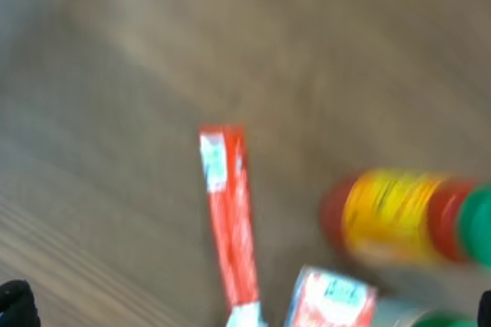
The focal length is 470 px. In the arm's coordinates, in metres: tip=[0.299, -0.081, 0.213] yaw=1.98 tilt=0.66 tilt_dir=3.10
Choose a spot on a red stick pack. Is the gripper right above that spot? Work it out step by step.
Red stick pack: pixel (222, 138)
Going straight down, the gripper lands at: (152, 232)
Offset right in the picture ≈ 0.044 m
Offset up in the picture ≈ 0.065 m
Picture right, in the arm's axes = (cos(yaw), sin(yaw)) = (cos(1.98), sin(1.98)) = (-0.398, 0.917)
Picture up, in the arm's axes = (-sin(yaw), cos(yaw)) = (-0.917, -0.398)
Move = offset right × picture right + offset up × picture up = 0.044 × (-0.398, 0.917) + 0.065 × (-0.917, -0.398) = (-0.077, 0.014) m
Goal = tip + move = (0.299, -0.081) + (-0.077, 0.014) = (0.222, -0.067) m
Length of the move = √((-0.077)² + 0.014²) = 0.078 m
Lined up (within 0.02 m)? 0.078 ≥ 0.02, so no
